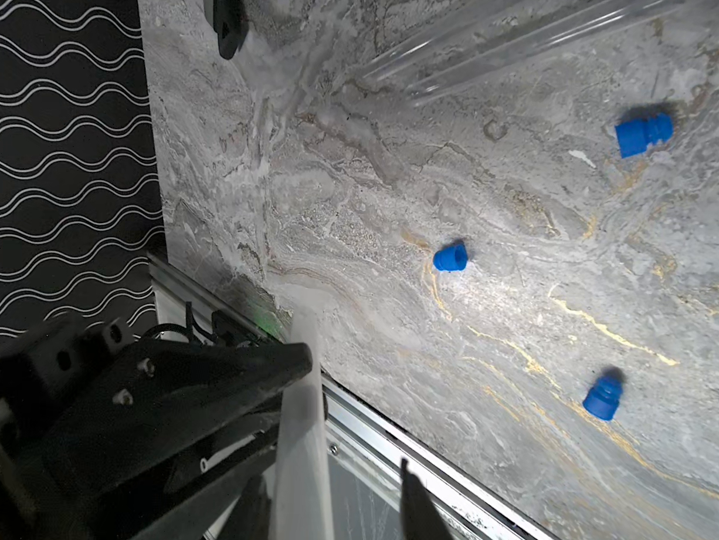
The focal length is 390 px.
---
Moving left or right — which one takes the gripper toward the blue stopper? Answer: right
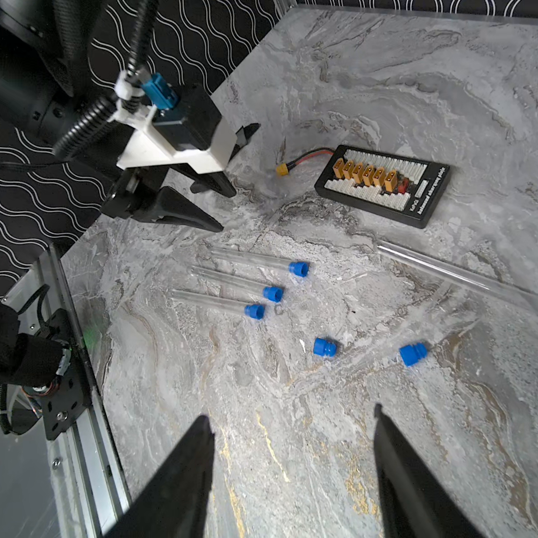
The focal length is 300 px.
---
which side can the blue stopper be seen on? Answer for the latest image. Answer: right
